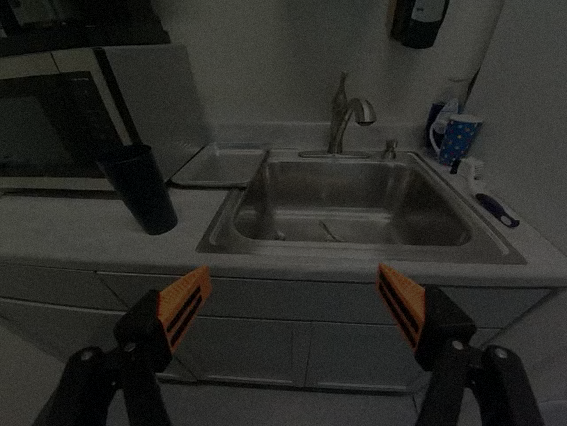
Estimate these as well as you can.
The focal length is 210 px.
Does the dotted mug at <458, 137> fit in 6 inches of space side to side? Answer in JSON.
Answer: {"result": true}
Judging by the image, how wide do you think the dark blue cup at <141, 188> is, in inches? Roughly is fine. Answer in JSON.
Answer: {"result_in": 3}
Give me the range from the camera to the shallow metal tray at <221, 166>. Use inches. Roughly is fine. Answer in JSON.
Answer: {"result_in": 28}
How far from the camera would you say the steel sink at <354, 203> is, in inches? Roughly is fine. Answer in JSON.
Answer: {"result_in": 33}
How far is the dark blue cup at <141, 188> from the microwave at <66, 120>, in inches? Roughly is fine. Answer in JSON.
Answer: {"result_in": 10}
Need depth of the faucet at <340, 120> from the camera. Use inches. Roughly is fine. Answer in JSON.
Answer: {"result_in": 26}
